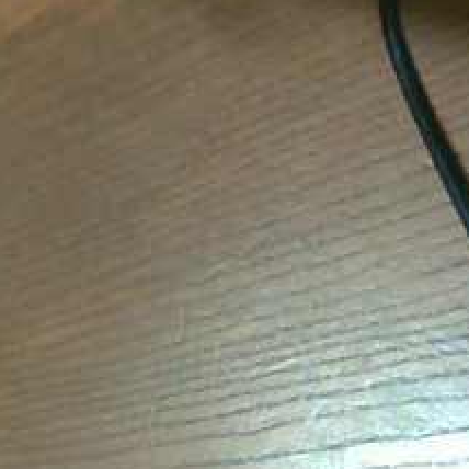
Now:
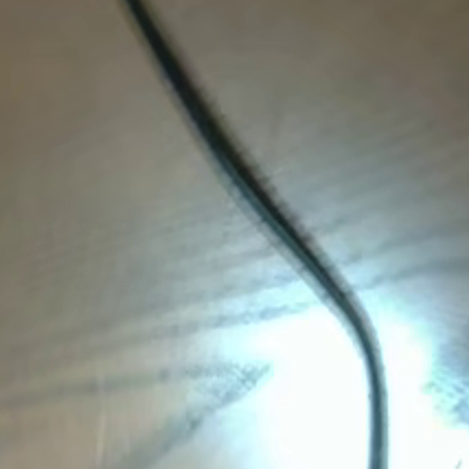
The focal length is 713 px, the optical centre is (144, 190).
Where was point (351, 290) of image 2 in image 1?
out of view
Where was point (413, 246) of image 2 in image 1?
out of view
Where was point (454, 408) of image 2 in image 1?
out of view
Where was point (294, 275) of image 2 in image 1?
out of view
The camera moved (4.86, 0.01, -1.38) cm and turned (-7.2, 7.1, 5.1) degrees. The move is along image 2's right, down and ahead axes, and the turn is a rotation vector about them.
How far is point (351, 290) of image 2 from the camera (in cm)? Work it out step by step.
In image 1: out of view, so can't triangulate
Estimated depth ~ 21.2 cm
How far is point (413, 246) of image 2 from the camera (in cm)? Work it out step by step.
In image 1: out of view, so can't triangulate
Estimated depth ~ 20.4 cm
